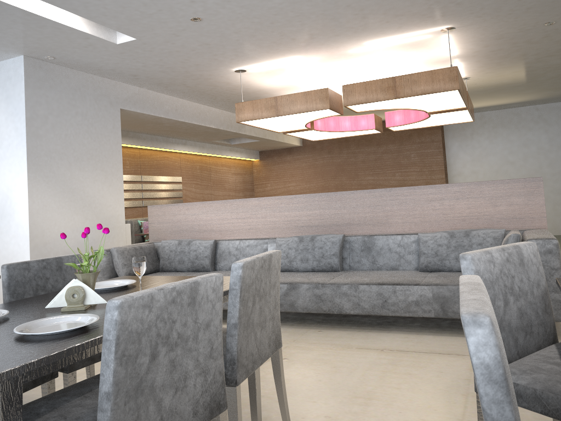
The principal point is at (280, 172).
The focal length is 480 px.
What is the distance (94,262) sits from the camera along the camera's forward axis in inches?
67.0

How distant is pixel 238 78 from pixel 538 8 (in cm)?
326

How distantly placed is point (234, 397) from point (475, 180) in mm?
9223

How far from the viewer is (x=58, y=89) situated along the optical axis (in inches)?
194

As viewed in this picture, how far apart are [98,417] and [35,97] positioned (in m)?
4.36

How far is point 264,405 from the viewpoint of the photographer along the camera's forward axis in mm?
2273

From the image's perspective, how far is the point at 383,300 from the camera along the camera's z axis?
3.30 m

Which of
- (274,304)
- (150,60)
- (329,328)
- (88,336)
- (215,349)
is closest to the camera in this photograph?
(88,336)

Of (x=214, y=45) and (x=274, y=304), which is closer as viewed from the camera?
(x=274, y=304)

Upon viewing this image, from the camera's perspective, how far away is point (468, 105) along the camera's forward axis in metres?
5.72

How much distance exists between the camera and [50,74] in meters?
4.87

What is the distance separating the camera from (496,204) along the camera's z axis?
3.77 metres

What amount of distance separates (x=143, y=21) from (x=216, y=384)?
3.36m

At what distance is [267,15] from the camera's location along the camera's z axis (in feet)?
13.2

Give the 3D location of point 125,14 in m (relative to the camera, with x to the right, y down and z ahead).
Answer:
(-1.22, -1.24, 3.82)

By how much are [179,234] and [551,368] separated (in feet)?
13.6

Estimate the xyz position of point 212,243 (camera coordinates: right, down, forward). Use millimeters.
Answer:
(-641, 675, 4590)

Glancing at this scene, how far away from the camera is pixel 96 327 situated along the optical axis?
132cm

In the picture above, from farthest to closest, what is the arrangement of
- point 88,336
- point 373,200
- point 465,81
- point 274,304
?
point 465,81
point 373,200
point 274,304
point 88,336

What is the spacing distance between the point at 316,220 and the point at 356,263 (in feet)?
1.90

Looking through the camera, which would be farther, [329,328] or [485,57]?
[485,57]

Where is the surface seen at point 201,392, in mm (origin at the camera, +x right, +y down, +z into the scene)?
(-204, 568, 1249)

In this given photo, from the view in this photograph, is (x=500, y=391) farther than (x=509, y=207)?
No
